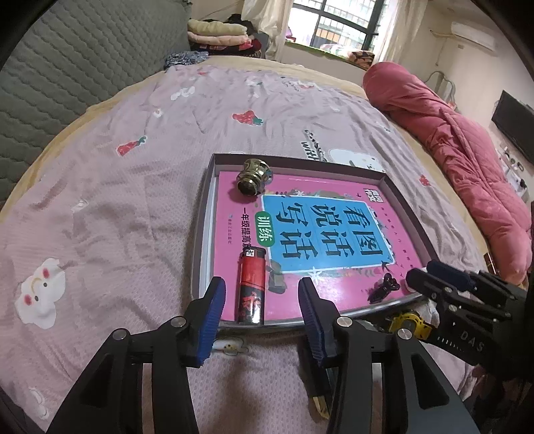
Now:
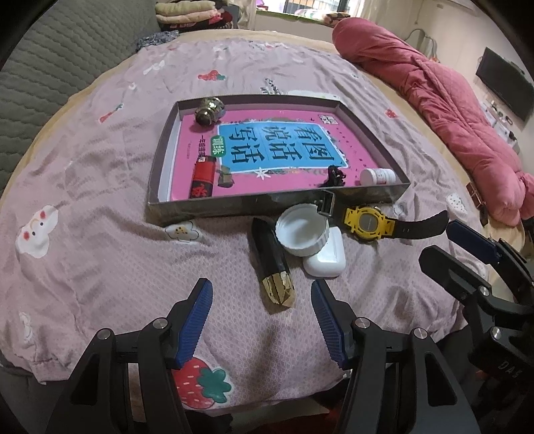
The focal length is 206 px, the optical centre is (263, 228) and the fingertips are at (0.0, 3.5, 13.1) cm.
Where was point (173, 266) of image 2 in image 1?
[220, 383]
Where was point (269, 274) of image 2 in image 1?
[321, 393]
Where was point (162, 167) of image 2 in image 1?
[201, 254]
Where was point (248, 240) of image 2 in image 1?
[299, 353]
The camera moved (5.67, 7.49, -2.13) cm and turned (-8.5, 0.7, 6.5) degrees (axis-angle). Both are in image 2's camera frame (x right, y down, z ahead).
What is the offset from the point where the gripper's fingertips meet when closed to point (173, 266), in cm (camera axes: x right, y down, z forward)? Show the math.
Same point in image 1: (220, 383)
Lens distortion: too large to triangulate
Depth ≈ 17.0 cm
Right of the camera ≈ -8.1 cm
Down from the camera ≈ 3.4 cm
Offset = (right, down, depth) - fingertips = (-8.1, 3.4, 17.0) - (0.0, 3.5, 13.1) = (-8.1, -0.1, 3.9) cm
Would closing now pinch that exact spot? no
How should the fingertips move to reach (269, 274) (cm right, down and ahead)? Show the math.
Same point in image 1: (321, 393)
Lens distortion: too large to triangulate
Depth ≈ 16.9 cm
Right of the camera = (x - centre x) × depth / focal length = (269 - 263) × 16.9 / 206 = 0.5 cm
Down from the camera = (y - centre y) × depth / focal length = (274 - 228) × 16.9 / 206 = 3.8 cm
Offset = (right, down, depth) - fingertips = (0.5, 3.8, 16.9) - (0.0, 3.5, 13.1) = (0.5, 0.3, 3.8) cm
Would closing now pinch that exact spot? no
